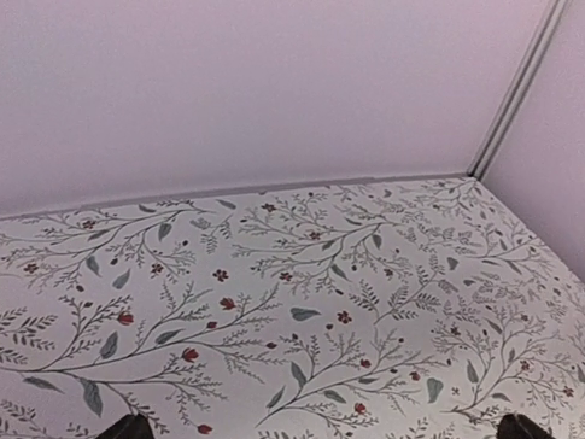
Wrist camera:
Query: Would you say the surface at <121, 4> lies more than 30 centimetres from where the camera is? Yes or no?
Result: yes
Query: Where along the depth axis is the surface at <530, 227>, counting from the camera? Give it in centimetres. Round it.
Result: roughly 76 centimetres
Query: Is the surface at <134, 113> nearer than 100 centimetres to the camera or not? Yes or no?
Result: yes
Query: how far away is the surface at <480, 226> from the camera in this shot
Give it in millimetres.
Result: roughly 661 millimetres
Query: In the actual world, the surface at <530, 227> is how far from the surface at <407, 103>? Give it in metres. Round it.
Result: roughly 0.39 metres
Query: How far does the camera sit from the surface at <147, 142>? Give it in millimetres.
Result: roughly 485 millimetres
